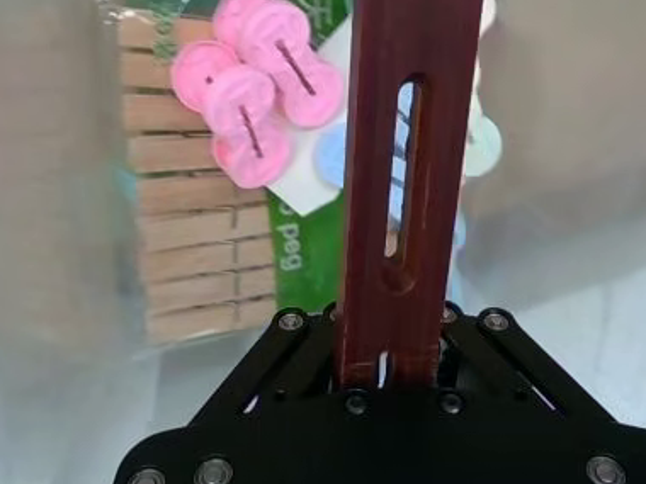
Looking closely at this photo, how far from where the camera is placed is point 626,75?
1.134ft

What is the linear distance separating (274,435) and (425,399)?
29 millimetres

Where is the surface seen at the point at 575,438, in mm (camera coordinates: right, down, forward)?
(44, 34, 118)

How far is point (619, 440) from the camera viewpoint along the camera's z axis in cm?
11.8

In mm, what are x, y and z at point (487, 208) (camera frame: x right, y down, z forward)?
(93, -20, 376)

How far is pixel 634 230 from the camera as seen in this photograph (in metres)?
0.388

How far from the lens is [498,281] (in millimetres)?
398

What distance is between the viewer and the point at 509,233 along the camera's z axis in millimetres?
386

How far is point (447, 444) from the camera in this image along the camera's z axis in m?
0.118

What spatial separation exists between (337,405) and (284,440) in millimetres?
13

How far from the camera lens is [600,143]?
0.365 metres

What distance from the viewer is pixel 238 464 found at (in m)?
0.116

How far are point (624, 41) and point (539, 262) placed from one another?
0.133m

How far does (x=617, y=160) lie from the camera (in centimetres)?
37.3

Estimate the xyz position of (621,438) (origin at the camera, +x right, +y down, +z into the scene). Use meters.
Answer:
(0.052, 0.034, 0.118)
